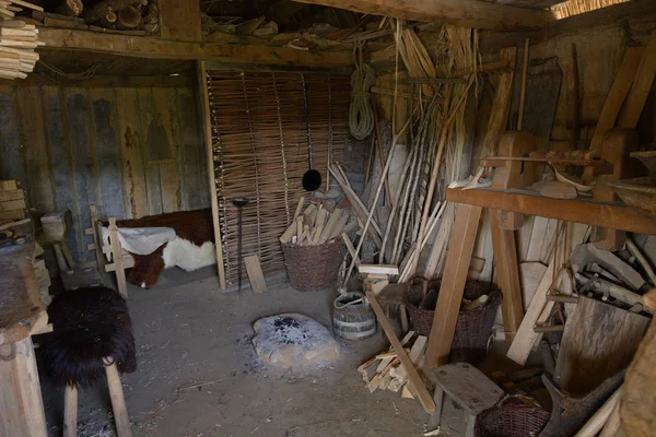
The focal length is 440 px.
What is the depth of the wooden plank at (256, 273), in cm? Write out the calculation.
Edge pixels: (250, 255), (260, 293)
Actual size: about 39.6 cm
Apparent size = sqrt((260 - 250)^2 + (293 - 255)^2) = 39 px
Depth = focal length * actual size / apparent size = 440 * 39.6 / 39 = 446.8 cm
